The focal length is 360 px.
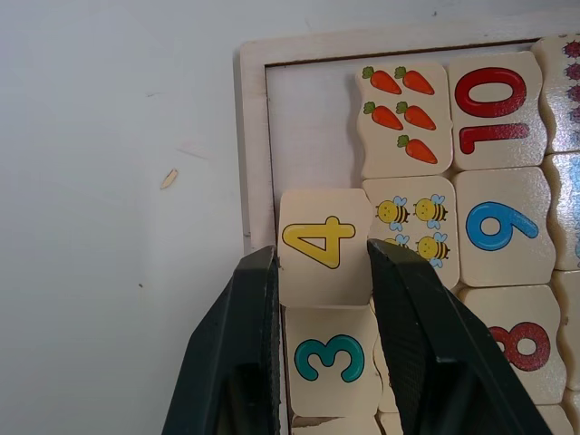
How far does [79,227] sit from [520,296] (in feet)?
0.477

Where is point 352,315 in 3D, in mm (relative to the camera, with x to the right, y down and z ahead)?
(20, 31, 110)

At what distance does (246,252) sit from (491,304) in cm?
7.8

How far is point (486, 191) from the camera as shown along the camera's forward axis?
0.109m

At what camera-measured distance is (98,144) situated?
12.3 cm

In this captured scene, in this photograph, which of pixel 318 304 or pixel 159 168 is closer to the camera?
pixel 318 304

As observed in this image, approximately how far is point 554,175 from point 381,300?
6.9cm

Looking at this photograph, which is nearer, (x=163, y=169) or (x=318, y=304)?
(x=318, y=304)

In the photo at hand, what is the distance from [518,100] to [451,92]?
20 mm

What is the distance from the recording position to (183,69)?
121 mm

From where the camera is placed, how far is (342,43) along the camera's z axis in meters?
0.116

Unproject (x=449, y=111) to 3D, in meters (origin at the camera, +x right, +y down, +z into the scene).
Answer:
(0.050, -0.033, 0.110)

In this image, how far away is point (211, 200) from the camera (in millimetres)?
119

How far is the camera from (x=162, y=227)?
0.120 metres

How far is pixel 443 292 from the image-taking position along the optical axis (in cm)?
7.0

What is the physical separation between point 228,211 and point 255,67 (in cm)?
4.9

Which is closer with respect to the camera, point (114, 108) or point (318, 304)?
point (318, 304)

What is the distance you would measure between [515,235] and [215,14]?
0.397ft

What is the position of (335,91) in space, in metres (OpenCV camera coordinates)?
(0.015, -0.040, 0.115)

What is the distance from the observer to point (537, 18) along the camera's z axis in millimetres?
111

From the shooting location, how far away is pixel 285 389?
0.114 meters
